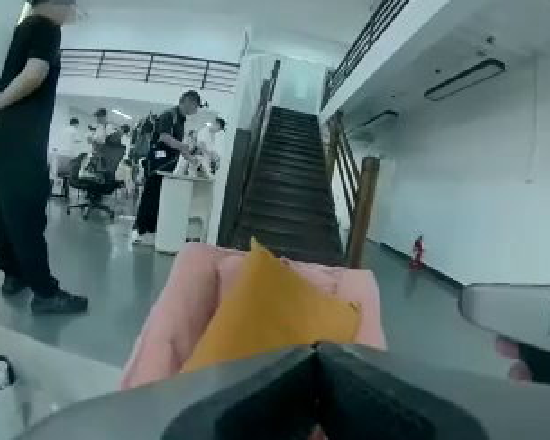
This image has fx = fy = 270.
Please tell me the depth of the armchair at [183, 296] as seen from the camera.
I'd estimate 2.4 feet.

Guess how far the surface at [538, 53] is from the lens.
5.5 feet.

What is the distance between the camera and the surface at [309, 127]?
Close to 19.3 feet.

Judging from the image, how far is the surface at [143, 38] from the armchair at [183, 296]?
Roughly 25.6 feet in a straight line.

